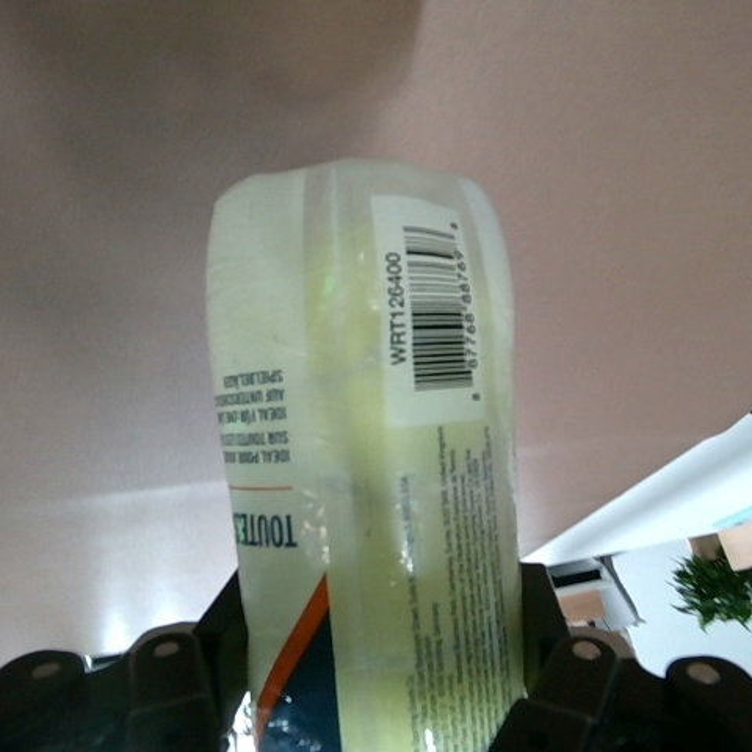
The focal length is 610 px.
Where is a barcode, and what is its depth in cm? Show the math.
Location: (437, 270)
Opposite edges: (436, 230), (446, 388)
Span in the image = √((446 - 436)² + (388 - 230)²) = 158 px
True span ≈ 3.1 cm
Depth = focal length · true span / span in the image = 610 · 3.1 / 158 = 12.0 cm
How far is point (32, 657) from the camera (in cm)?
10.6
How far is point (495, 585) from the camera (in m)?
0.127
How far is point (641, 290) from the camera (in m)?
0.329
